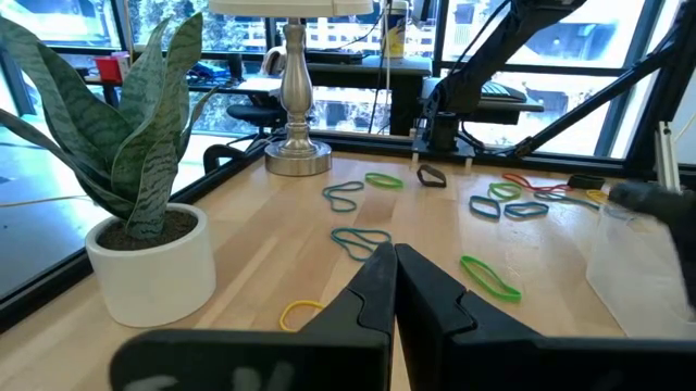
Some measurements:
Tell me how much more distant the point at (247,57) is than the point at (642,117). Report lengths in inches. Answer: approx. 88.3 inches
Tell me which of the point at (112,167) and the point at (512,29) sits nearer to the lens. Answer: the point at (112,167)
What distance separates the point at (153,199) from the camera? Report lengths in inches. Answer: approx. 10.9 inches
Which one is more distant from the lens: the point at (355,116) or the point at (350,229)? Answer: the point at (355,116)
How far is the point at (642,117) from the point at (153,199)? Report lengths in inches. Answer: approx. 30.6 inches
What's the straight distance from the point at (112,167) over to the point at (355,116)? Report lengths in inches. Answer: approx. 100.8 inches
